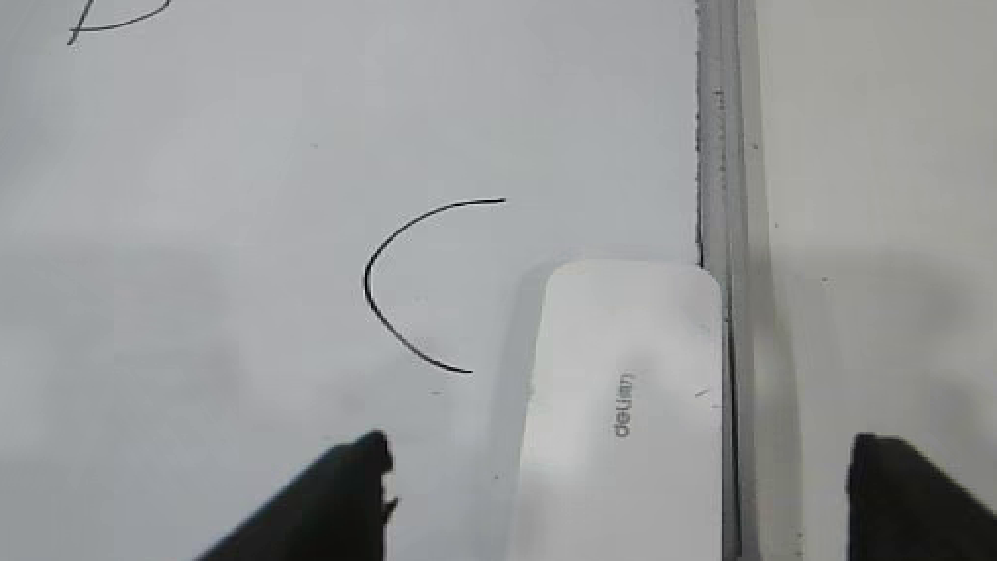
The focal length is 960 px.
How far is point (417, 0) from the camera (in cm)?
45.9
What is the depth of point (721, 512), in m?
0.278
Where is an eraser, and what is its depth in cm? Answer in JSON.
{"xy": [617, 448], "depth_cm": 28.8}
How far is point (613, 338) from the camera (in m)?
0.311
